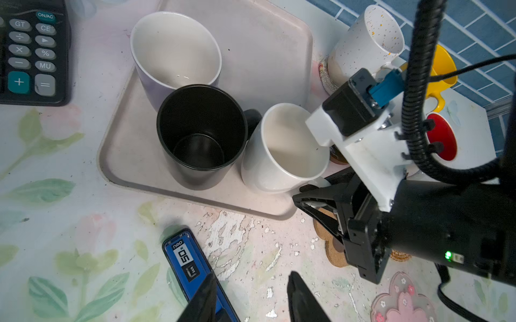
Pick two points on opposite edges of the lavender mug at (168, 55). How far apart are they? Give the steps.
Physical span ≈ 9.0 cm
Edges: (136, 70), (212, 36)
Apparent span = sqrt((212 - 136)^2 + (70 - 36)^2) = 83 px
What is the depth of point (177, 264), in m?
0.190
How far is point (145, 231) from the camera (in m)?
0.218
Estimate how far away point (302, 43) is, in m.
0.377
